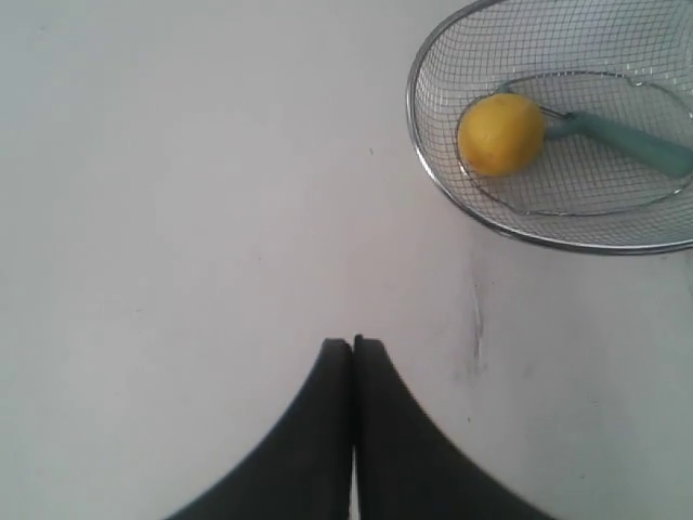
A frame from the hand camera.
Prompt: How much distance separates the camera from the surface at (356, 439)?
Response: 9.5 cm.

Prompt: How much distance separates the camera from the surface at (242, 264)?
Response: 38.1 cm.

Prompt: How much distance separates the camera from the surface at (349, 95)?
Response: 43.5 cm.

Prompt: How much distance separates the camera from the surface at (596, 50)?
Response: 44.1 cm.

